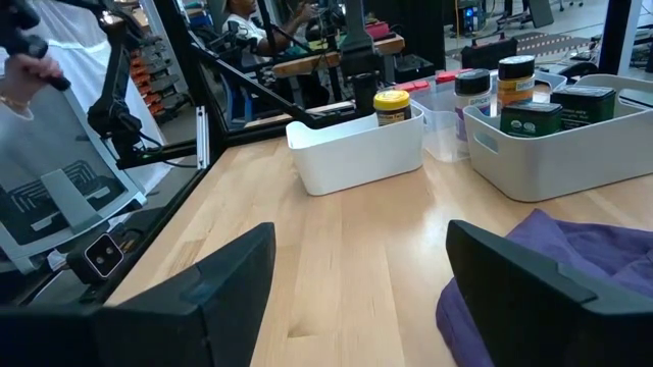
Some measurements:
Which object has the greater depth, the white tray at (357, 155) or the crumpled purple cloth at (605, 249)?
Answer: white tray
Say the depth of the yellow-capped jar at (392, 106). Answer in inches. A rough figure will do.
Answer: 18
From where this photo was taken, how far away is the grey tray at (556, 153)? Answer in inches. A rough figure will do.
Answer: 13
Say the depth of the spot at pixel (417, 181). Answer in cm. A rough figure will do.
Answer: 46
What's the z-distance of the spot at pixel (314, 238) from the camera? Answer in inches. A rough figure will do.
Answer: 16
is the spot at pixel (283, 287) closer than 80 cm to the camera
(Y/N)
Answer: Y
